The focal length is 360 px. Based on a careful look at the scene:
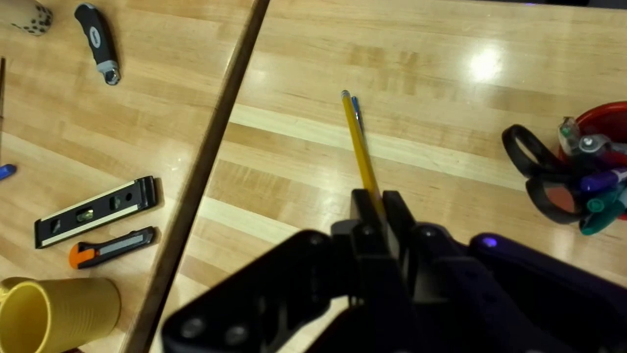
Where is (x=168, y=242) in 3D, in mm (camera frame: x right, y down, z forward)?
(-195, 89, 482)

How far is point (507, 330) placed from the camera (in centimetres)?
7.4

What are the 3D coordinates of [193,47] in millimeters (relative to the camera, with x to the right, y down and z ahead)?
(-176, -189, 525)

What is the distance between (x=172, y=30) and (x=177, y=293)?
38.3cm

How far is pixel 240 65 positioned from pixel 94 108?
25.8cm

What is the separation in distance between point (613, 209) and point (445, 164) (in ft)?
0.50

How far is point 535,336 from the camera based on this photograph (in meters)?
0.07

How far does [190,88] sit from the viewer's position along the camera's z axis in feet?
1.68

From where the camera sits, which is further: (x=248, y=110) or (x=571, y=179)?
(x=248, y=110)

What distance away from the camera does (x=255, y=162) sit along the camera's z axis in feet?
1.51

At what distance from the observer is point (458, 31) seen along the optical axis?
405 mm

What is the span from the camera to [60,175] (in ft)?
1.87

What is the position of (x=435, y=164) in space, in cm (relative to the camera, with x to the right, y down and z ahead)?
(13.1, -1.3, 38.7)

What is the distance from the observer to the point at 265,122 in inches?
18.27

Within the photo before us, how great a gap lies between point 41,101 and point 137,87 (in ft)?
0.68

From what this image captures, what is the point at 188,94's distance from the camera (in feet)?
1.68

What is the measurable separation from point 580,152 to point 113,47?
0.63 metres

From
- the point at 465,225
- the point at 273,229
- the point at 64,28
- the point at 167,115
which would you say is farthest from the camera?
the point at 64,28

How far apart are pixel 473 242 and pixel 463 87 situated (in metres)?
0.32

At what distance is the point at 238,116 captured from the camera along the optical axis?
47.9cm

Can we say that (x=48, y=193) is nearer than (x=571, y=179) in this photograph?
No

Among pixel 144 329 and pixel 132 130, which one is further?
pixel 132 130

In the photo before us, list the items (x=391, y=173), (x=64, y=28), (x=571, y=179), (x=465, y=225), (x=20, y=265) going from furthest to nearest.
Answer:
1. (x=64, y=28)
2. (x=20, y=265)
3. (x=391, y=173)
4. (x=465, y=225)
5. (x=571, y=179)
